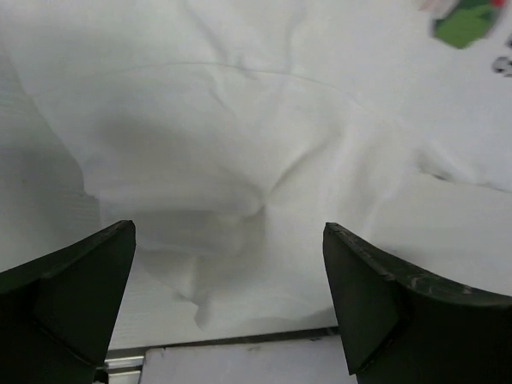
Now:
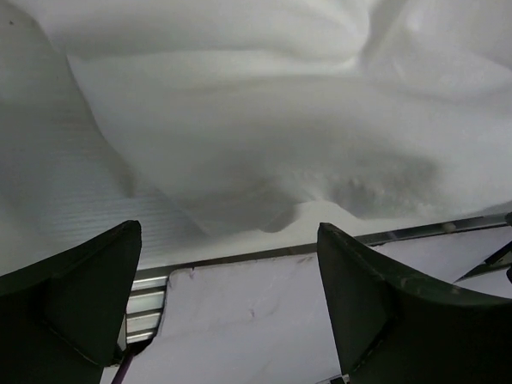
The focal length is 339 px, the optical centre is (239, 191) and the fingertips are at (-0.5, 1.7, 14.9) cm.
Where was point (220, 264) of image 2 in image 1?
[185, 346]
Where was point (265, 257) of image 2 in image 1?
[220, 344]
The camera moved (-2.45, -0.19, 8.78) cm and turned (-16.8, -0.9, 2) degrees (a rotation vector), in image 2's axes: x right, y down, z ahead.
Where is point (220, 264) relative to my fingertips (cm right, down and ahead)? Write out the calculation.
Same point in image 1: (185, 346)
Lens distortion: small, but the point shifts too little to triangulate reliably
Depth ≈ 21.1 cm
Right of the camera = (x - centre x) · depth / focal length = (220 - 239) · 21.1 / 339 = -1.2 cm
Down from the camera = (y - centre y) · depth / focal length = (264 - 191) · 21.1 / 339 = 4.5 cm
From the fingertips = (right, down, depth) - fingertips = (-1.2, 4.5, 21.1) - (-0.5, 1.7, 14.9) = (-0.7, 2.8, 6.2) cm
If I closed now, would that point be between the fingertips? no
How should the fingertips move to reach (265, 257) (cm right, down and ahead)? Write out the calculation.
Same point in image 1: (220, 344)
Lens distortion: small
With the camera's turn undone = (220, 344) rotated by (16.8, 0.9, -2) degrees = (230, 236)
Disparity in x = 230 - 265 = -35 px
Pixels from centre = 230 - 239 = -9 px
Depth = (focal length · move right - pixels from centre · move ahead) / disparity = (339 · (-2.45) - (-9) · 8.78) / (-35) = (-830.55 - (-79.02)) / (-35) = -751.53 / (-35) = 21.5 cm
Right of the camera = (x - centre x) · depth / focal length = (265 - 239) · 21.5 / 339 = 1.6 cm
Down from the camera = (y - centre y) · depth / focal length = (257 - 191) · 21.5 / 339 = 4.2 cm
From the fingertips = (right, down, depth) - fingertips = (1.6, 4.2, 21.5) - (-0.5, 1.7, 14.9) = (2.1, 2.5, 6.6) cm
If I closed now, would that point be between the fingertips? no
